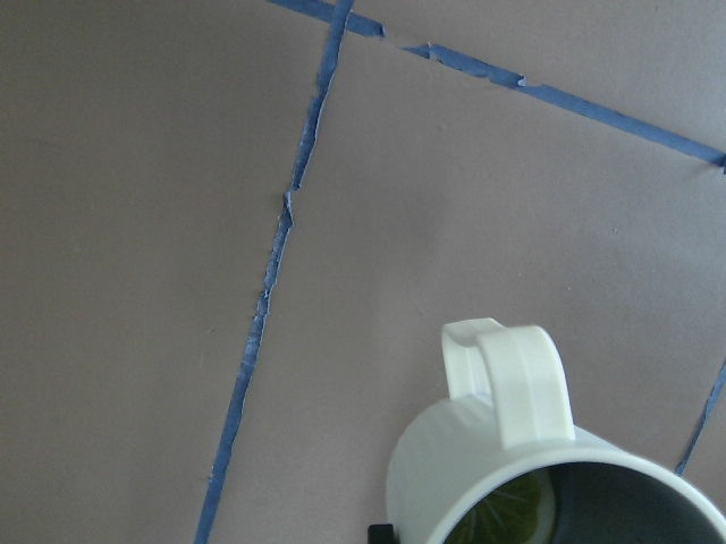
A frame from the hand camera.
nearer to lens (the spot at 228,511 / the spot at 36,346)	spot at 36,346
the spot at 717,124 depth (millimetres)	383
the spot at 145,348 ↔ the spot at 602,297 distance (millimetres)	326
estimated 3D distance, the spot at 36,346 to the spot at 550,239 (millimetres)	341
